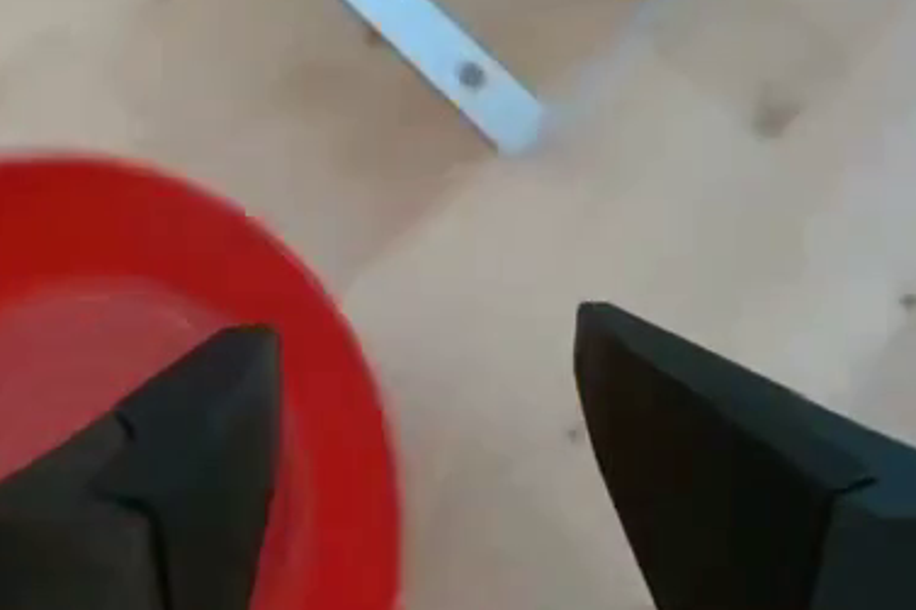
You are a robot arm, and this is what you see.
how far r the fingers from the red mini bowl at (3, 356)
[a] 3.6 inches
[b] 5.1 inches
a
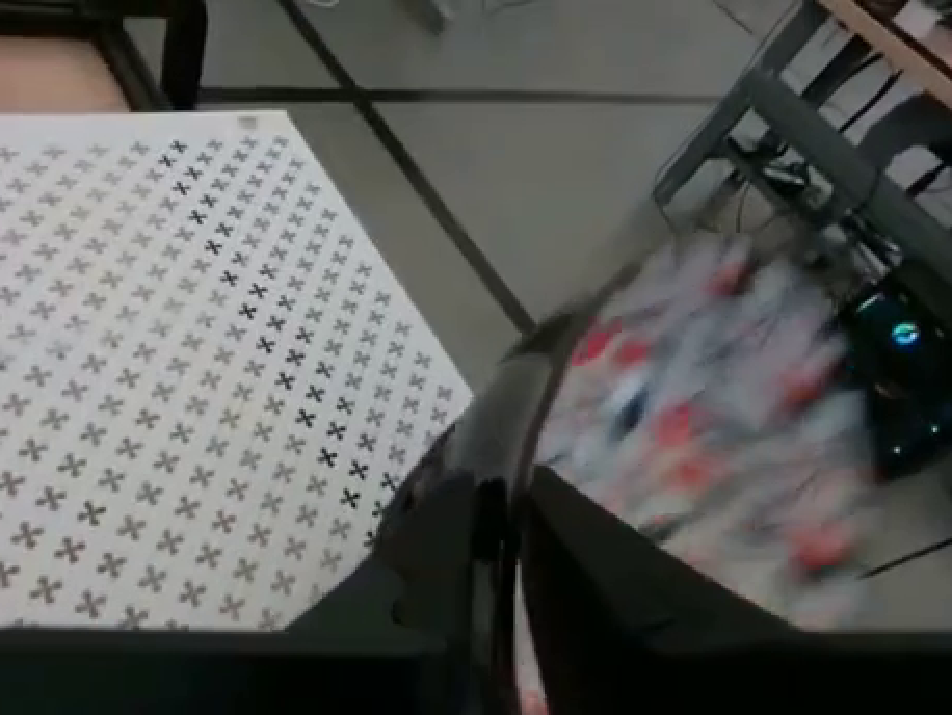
how far r the fingers from the white floral bowl at (714, 416)
[a] 3.2 inches
[b] 2.1 inches
a
